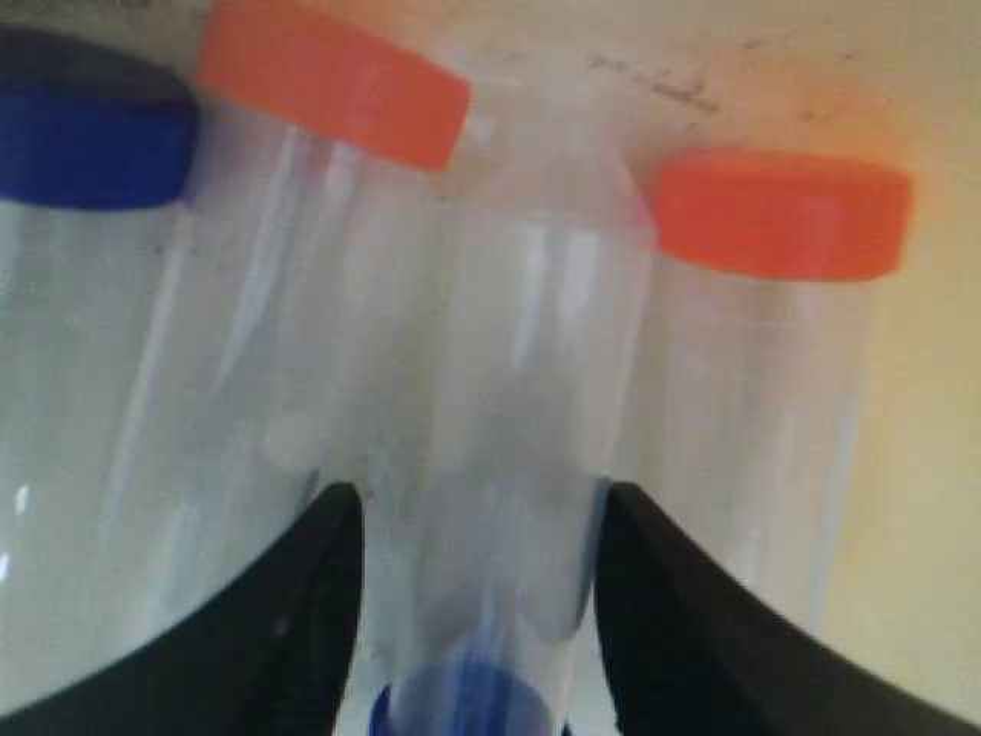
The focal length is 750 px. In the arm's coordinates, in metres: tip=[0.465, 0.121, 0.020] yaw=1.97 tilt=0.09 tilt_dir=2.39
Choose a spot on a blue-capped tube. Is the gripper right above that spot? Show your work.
Blue-capped tube: pixel (514, 462)
Where the gripper would land: (484, 538)
Gap right in the picture ~ 0.004 m
Gap up in the picture ~ 0.015 m
Picture right, in the arm's axes = (cos(yaw), sin(yaw)) = (cos(1.97), sin(1.97)) = (-0.389, 0.921)
Picture up, in the arm's axes = (-sin(yaw), cos(yaw)) = (-0.921, -0.389)
Move = gap right * picture right + gap up * picture up = 0.004 * (-0.389, 0.921) + 0.015 * (-0.921, -0.389) = (-0.015, -0.002) m
Target = tip + move = (0.465, 0.121) + (-0.015, -0.002) = (0.450, 0.119) m
Distance to move = sqrt((-0.015)**2 + (-0.002)**2) = 0.015 m
Lined up (within 0.02 m)? 0.015 < 0.02, so yes
